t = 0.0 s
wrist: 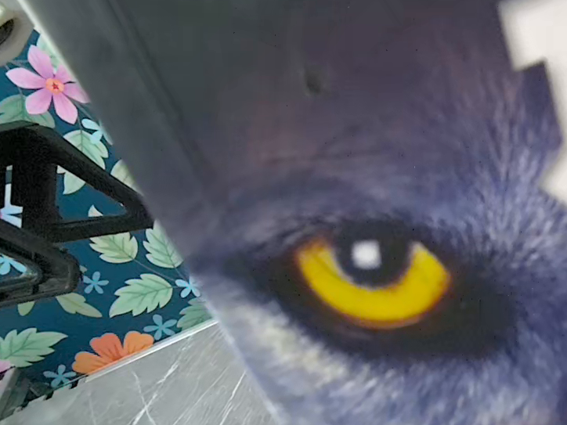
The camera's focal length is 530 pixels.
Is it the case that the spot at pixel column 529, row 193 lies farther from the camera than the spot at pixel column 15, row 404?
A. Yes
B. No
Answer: B
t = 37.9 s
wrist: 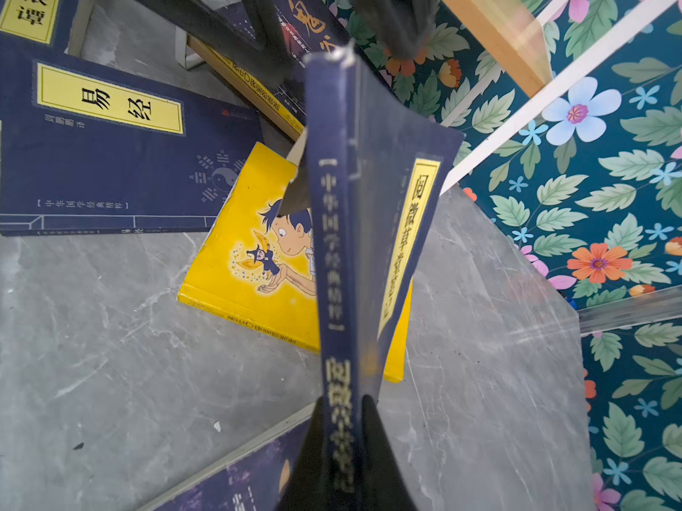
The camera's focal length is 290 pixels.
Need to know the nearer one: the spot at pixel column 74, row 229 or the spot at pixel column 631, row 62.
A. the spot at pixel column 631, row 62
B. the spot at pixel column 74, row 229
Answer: B
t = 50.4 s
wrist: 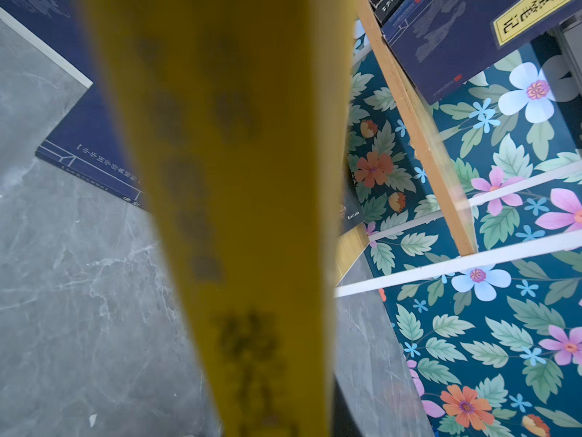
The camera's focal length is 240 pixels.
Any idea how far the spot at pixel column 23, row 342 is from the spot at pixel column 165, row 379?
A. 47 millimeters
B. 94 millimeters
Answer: B
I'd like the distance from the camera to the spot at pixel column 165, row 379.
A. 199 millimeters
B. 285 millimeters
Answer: A
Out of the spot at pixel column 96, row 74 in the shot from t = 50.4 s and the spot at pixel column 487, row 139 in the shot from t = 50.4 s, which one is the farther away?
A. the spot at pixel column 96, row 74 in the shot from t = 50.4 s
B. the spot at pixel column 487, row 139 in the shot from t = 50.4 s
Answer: B
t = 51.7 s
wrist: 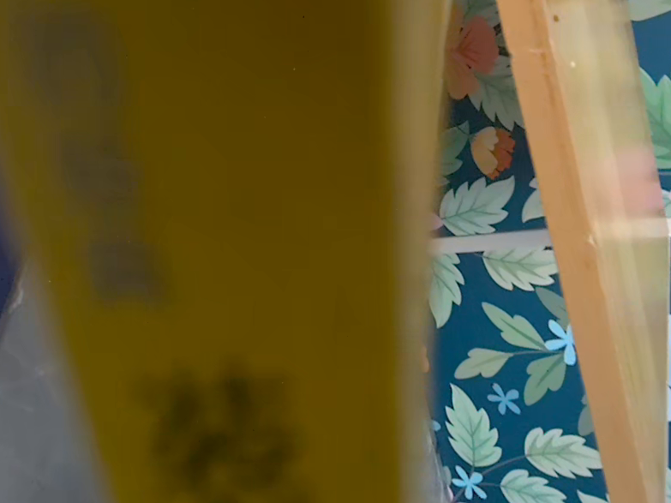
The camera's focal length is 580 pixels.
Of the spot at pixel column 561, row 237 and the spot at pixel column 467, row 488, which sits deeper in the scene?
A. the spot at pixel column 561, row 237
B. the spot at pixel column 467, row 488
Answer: B
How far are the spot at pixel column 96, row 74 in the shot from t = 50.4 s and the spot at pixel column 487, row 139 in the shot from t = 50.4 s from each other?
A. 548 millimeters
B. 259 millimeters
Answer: A
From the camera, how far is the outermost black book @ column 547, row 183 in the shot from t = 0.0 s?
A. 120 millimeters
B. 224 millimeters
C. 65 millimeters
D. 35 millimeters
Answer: C
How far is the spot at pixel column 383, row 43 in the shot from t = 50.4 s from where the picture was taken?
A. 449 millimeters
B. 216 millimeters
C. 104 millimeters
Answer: B
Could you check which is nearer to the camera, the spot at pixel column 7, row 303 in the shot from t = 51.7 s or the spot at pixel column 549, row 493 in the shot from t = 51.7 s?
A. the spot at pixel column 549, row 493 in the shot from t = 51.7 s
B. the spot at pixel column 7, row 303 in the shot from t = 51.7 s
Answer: B
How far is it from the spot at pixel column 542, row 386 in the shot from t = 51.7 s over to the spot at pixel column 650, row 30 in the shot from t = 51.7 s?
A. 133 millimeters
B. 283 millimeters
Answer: B
